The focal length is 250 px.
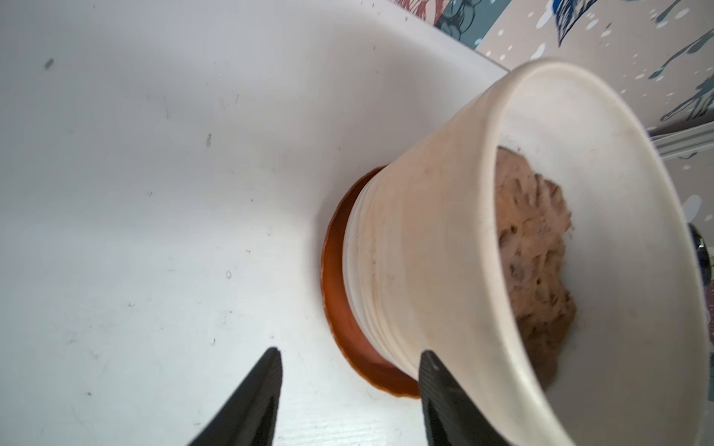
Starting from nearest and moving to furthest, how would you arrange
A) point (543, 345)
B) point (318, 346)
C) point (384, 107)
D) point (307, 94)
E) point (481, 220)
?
point (481, 220), point (543, 345), point (318, 346), point (307, 94), point (384, 107)

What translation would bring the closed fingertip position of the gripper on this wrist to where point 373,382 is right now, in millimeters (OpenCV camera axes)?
(19, 90, 132)

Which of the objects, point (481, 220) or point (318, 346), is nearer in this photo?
point (481, 220)

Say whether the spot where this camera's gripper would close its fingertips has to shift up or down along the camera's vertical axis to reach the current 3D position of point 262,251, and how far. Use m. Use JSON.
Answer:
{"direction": "up", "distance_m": 0.023}

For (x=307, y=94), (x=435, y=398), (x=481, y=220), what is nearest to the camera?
(x=435, y=398)

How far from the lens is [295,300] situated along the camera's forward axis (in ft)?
0.74

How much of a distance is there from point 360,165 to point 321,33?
14.9 centimetres

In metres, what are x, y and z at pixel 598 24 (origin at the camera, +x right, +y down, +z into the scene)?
(0.403, -0.297, 0.409)

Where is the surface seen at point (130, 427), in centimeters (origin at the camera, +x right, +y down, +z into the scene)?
(-14.9, 13.2, 16.8)

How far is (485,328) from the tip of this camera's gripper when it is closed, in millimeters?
53

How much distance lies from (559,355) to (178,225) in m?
0.31

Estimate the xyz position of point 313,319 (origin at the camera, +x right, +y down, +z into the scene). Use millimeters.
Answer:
(-36, 87, 228)

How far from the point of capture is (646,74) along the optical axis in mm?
488

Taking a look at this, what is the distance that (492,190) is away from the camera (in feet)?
0.34

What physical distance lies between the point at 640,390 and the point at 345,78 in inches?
13.24

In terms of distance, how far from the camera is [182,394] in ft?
0.60

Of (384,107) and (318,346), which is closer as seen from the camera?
(318,346)

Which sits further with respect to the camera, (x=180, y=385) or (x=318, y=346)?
(x=318, y=346)

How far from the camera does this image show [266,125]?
0.24 metres

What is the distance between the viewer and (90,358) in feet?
0.55

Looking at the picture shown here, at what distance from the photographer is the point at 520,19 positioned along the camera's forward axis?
0.40m

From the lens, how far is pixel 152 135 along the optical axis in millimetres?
202

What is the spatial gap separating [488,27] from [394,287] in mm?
466

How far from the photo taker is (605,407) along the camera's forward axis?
15.6 cm

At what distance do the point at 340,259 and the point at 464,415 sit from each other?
177 mm

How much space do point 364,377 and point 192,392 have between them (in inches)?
5.38

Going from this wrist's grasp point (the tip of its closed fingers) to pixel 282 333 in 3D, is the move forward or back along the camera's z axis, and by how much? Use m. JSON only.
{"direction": "forward", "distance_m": 0.121}
